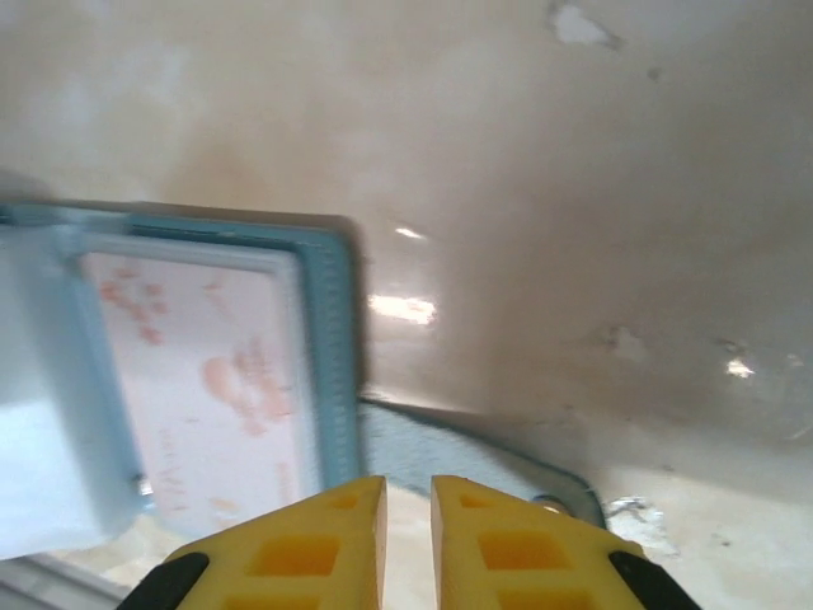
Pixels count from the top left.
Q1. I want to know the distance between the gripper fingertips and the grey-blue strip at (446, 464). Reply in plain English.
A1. The fingertips are 2.4 cm from the grey-blue strip at (446, 464).

